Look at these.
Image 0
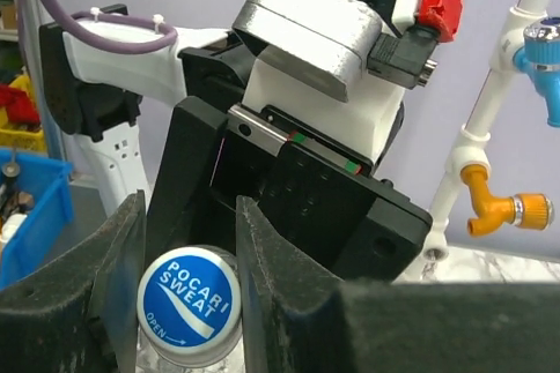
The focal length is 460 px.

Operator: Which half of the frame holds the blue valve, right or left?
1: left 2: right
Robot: 2
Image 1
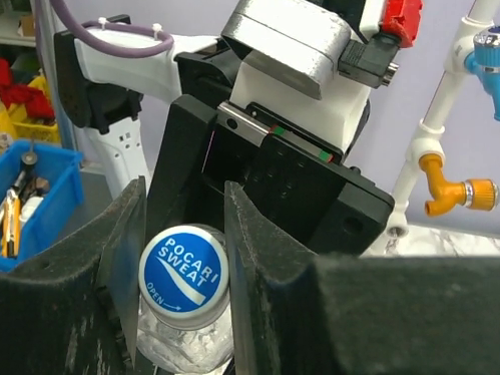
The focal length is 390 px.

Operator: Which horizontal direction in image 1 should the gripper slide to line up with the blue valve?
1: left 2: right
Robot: 2
